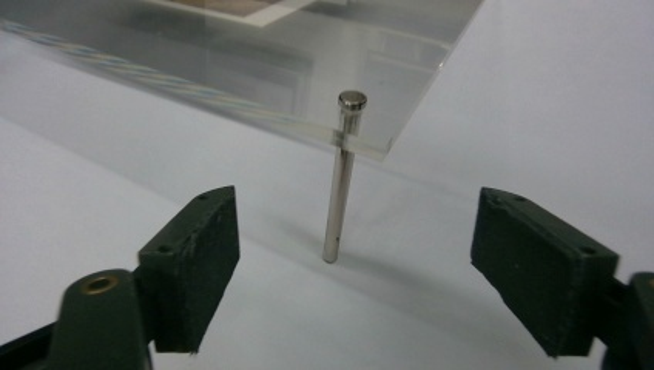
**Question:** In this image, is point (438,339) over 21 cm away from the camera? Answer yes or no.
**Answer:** No.

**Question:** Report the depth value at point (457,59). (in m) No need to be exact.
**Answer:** About 0.20 m.

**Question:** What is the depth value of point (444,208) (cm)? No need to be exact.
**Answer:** Roughly 15 cm.

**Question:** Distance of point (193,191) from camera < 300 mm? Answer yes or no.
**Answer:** Yes.

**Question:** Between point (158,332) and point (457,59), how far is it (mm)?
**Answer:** roughly 206 mm

